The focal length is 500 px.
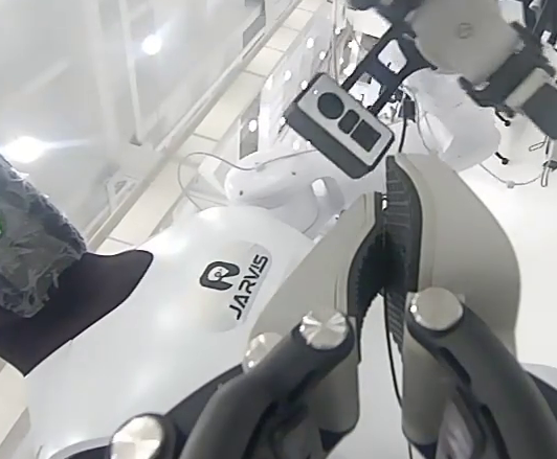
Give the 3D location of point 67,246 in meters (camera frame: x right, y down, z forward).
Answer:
(-0.201, 0.014, 0.527)

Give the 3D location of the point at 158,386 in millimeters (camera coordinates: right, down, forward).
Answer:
(-90, 123, 424)

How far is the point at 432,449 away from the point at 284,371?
35 millimetres

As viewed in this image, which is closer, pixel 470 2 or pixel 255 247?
pixel 470 2

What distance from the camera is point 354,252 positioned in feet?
0.351

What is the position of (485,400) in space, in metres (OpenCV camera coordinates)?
(0.031, 0.025, 0.071)

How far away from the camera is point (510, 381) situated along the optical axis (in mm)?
73

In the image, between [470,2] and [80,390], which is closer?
[470,2]

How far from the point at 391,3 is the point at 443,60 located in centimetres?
4.8

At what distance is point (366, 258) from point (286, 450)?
1.67 inches

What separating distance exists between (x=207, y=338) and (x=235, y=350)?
26mm

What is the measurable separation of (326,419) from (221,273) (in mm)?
386

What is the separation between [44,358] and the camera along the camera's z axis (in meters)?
0.508

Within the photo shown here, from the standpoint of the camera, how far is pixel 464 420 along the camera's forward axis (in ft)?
0.257

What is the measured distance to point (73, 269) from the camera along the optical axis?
1.727 feet

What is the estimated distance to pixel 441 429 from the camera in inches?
3.49

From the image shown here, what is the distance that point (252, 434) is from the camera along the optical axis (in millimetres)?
76

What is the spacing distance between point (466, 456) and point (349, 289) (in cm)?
3.6

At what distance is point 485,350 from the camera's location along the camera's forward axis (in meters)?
0.078

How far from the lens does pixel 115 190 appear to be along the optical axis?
198.10 inches
